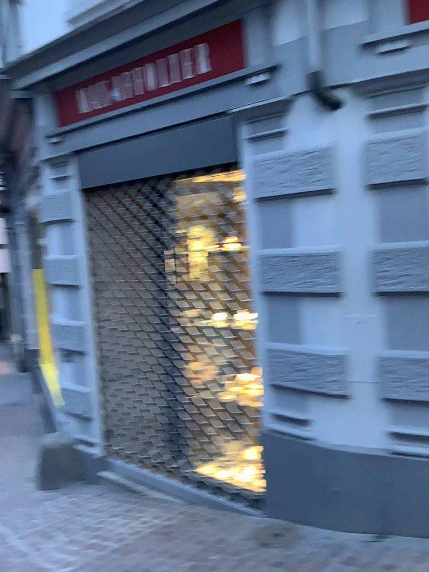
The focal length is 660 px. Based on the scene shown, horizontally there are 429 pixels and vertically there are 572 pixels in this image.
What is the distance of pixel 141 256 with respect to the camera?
15.1 feet

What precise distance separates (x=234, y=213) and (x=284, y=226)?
627mm

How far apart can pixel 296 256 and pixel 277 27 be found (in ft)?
4.10

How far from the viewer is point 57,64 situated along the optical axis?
4.74 metres

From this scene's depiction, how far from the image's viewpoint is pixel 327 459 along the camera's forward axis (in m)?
3.65

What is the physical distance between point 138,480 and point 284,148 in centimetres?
268

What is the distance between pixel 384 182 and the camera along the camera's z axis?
3338mm

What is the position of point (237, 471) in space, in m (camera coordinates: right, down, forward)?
(0.15, 1.22, 4.41)

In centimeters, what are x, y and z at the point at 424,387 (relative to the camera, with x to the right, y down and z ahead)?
(105, 51, 337)

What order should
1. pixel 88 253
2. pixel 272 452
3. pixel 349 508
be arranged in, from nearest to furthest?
1. pixel 349 508
2. pixel 272 452
3. pixel 88 253

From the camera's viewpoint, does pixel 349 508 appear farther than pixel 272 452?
No

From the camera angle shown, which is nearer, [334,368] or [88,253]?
[334,368]

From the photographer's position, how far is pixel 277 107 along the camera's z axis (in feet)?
12.1

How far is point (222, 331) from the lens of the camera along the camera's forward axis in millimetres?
4447

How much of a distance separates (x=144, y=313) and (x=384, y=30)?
7.97ft

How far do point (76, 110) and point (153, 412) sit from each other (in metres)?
2.29

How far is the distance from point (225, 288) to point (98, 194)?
1201mm

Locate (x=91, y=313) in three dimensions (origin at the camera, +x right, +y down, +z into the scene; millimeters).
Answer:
(-916, 200, 4920)

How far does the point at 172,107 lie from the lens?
4.13 meters

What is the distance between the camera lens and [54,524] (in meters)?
4.38

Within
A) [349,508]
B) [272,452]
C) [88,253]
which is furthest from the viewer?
[88,253]

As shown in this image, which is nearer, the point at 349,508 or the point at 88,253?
the point at 349,508

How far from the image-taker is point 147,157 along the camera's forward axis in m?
4.46
